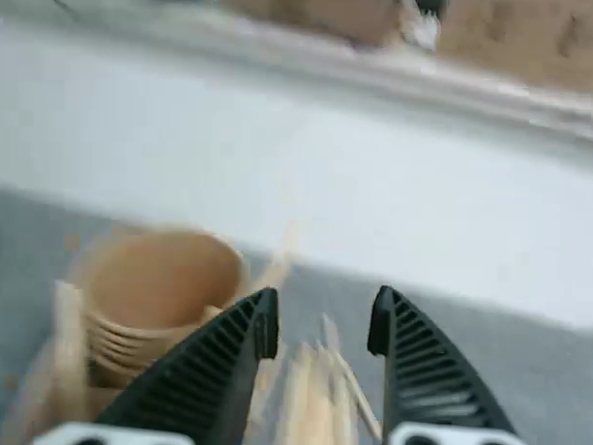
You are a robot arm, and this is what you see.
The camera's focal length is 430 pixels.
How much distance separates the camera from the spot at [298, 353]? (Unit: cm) 41.7 cm
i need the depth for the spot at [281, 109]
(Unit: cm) 46.1 cm
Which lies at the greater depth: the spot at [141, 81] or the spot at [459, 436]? The spot at [141, 81]
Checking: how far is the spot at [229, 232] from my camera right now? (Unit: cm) 53.9 cm
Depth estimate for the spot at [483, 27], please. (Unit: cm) 42.6 cm
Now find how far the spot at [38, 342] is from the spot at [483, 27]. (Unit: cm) 49.7 cm
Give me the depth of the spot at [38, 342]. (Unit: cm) 37.0 cm
